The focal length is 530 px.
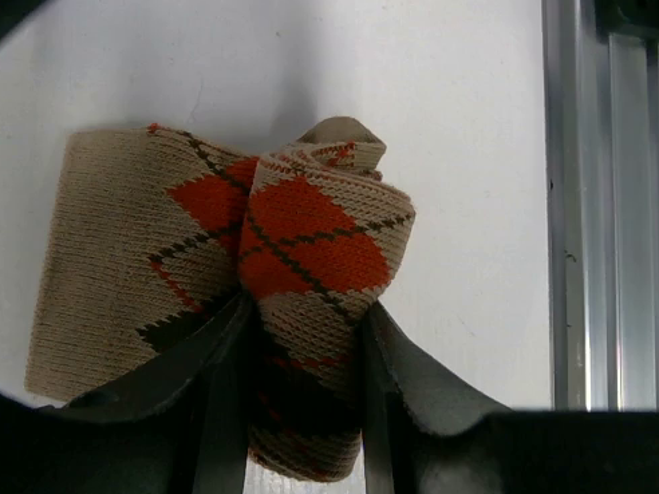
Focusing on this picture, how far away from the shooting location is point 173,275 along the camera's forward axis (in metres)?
0.137

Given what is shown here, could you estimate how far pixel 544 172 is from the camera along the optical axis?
0.209 meters

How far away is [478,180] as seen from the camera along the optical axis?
0.197 metres

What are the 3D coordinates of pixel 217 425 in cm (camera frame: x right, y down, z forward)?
(-0.9, 1.4, 4.0)

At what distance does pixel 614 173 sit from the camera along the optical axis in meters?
0.220

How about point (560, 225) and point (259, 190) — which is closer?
point (259, 190)

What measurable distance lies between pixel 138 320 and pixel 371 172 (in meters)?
0.072

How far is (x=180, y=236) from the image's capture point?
0.453 feet

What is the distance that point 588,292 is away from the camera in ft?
0.699

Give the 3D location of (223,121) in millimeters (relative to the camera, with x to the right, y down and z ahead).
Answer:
(-33, -39, 163)

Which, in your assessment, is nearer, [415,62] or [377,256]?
[377,256]

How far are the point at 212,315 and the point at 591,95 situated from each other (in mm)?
179

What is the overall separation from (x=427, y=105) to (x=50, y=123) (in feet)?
0.404

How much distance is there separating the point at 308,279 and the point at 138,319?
0.157ft

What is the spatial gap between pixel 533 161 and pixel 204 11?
0.134m

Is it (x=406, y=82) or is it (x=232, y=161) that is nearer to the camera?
(x=232, y=161)

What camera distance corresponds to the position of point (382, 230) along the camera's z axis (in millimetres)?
126

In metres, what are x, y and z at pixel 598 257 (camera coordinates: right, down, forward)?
(0.111, 0.004, 0.216)

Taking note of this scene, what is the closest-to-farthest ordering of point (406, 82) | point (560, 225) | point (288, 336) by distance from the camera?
1. point (288, 336)
2. point (406, 82)
3. point (560, 225)

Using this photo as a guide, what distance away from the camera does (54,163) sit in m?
0.146

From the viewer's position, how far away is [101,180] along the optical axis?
13.9 cm

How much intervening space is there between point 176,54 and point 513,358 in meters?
0.161

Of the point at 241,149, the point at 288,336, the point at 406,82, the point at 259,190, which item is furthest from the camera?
the point at 406,82
